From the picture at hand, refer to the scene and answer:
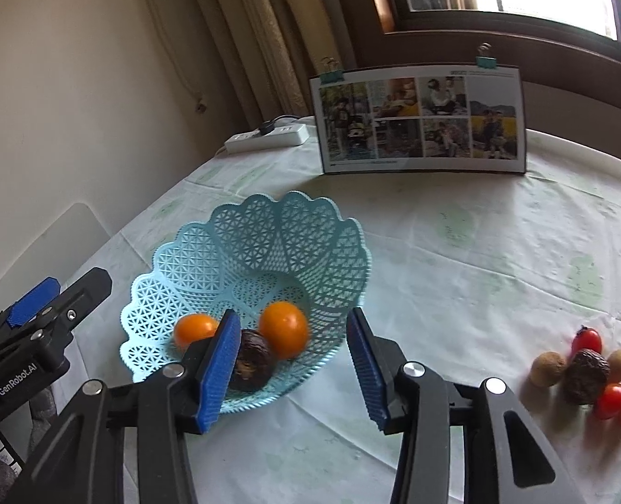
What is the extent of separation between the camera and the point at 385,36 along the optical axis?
592 mm

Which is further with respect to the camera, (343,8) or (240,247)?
(343,8)

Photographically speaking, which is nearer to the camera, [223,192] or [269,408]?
[269,408]

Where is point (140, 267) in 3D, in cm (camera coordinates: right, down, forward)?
(-24.0, 2.4, 35.1)

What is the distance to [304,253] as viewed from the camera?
268 millimetres

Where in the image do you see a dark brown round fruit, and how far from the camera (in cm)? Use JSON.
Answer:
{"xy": [252, 361], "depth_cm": 17.0}

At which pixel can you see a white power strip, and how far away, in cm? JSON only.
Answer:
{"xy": [268, 139], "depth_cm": 52.6}

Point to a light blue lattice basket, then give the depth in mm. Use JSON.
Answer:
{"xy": [250, 220], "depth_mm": 291}

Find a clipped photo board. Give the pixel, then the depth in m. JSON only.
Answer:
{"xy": [421, 118], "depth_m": 0.314}

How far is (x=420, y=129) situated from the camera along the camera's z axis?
0.32 m

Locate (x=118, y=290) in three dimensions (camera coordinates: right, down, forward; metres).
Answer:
(-0.266, 0.057, 0.328)

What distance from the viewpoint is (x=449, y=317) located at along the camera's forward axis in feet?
0.65

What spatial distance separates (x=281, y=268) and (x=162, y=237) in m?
0.23

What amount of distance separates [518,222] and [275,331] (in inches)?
10.27

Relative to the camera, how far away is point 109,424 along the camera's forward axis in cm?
5.4

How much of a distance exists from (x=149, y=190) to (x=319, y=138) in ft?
2.06

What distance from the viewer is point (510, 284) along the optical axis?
19.6 centimetres

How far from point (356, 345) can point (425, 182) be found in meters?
0.29

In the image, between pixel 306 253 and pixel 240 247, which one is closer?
pixel 306 253

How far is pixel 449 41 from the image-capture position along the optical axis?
1.633 ft

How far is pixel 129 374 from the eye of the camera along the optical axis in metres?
0.22
